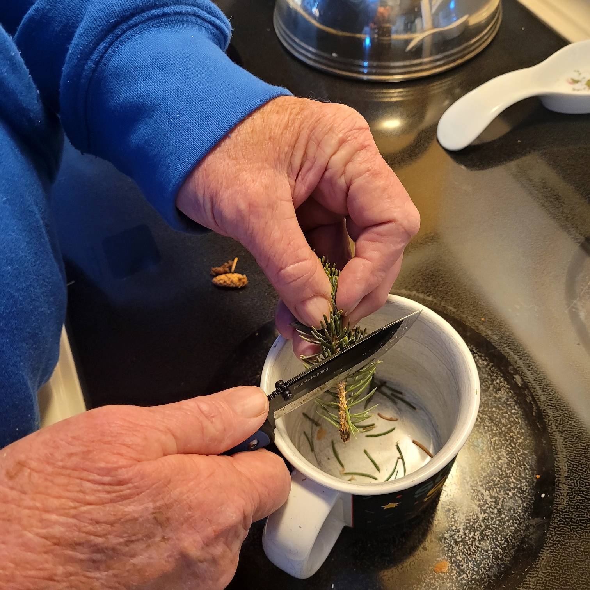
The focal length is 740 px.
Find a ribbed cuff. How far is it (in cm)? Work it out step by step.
Position in the image: (162, 103)
Endpoints: (102, 157), (222, 50)
Size in the image = √((222 - 102)² + (157 - 50)²) = 161 px
True size ≈ 6.6 cm
Depth = focal length × true size / size in the image = 740 × 6.6 / 161 = 30.3 cm
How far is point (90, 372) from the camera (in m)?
0.376
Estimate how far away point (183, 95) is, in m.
0.298
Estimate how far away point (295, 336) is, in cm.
31.1
